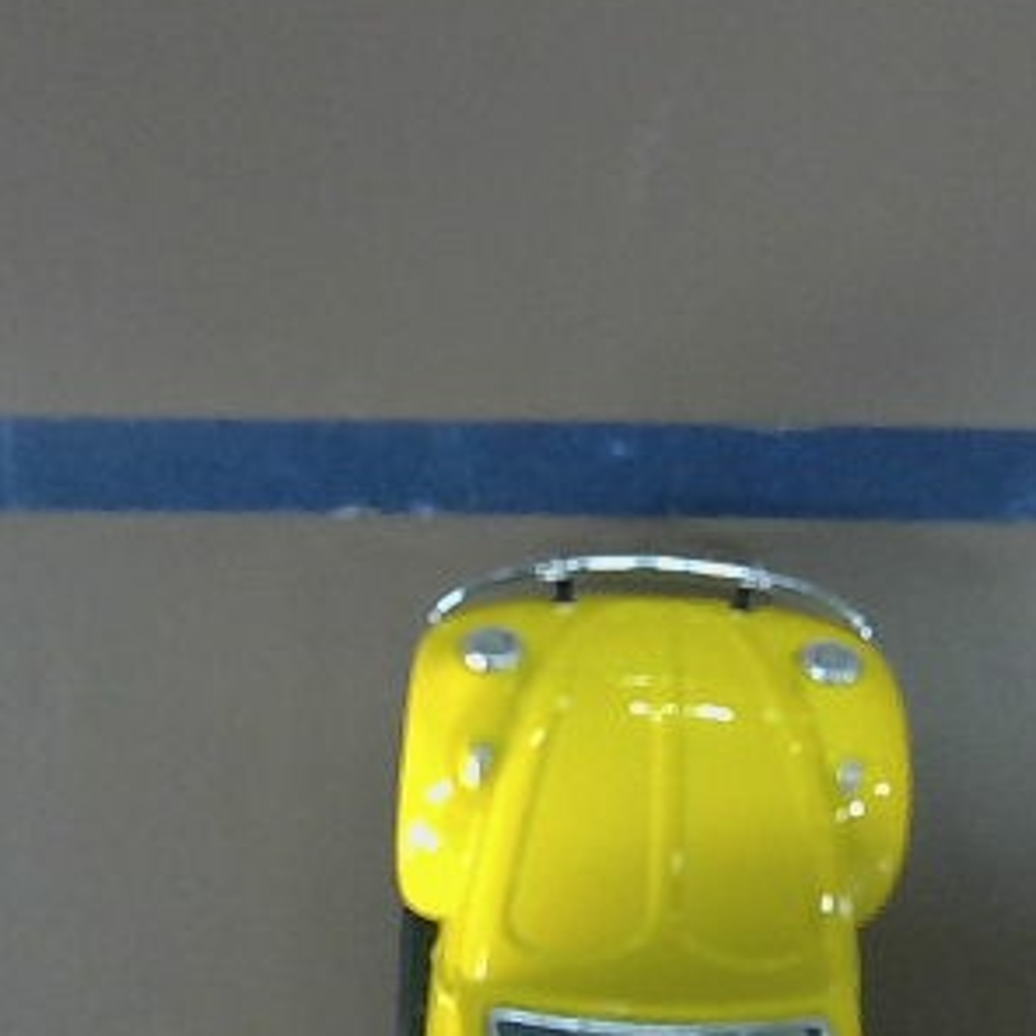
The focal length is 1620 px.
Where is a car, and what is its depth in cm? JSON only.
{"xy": [652, 747], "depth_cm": 14.1}
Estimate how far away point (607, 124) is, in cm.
16.8
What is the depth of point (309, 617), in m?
0.17
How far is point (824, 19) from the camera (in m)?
0.17
